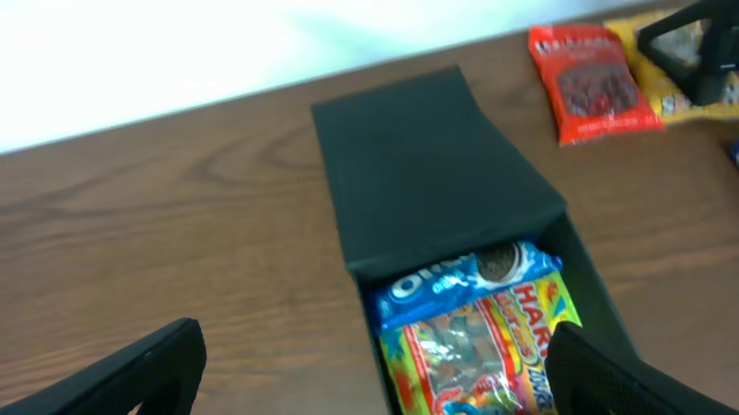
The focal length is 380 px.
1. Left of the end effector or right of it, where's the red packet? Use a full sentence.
From the hand's current position, the red packet is to the right.
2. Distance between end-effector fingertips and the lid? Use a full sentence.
The Euclidean distance from the gripper fingertips to the lid is 287 millimetres.
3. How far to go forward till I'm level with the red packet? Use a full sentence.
Moving straight along its axis, the tool tip reaches the level of the red packet after 360 millimetres.
